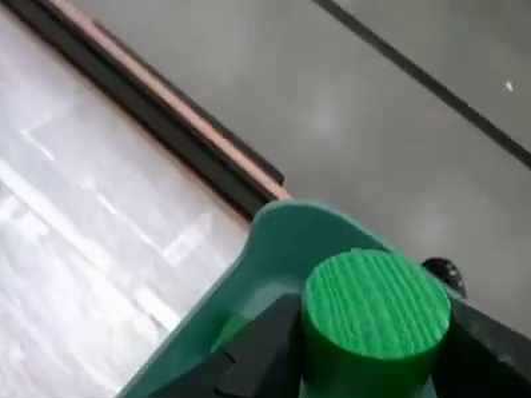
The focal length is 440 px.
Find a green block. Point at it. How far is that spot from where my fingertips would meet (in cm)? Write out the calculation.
Where the fingertips would meet: pixel (361, 314), depth ≈ 10.9 cm
Green block: pixel (376, 313), depth ≈ 8.8 cm
Forward = object depth − fingertip depth = 8.8 − 10.9 = -2.1 cm
Right of the fingertips ≈ 0.1 cm
Down from the fingertips ≈ -0.4 cm
Total distance = √(forward² + right² + down²) = √((-2.1)² + 0.1² + (-0.4)²) = 2.1 cm
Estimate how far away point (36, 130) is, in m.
0.291
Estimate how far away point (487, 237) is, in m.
1.420
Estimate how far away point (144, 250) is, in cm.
27.6
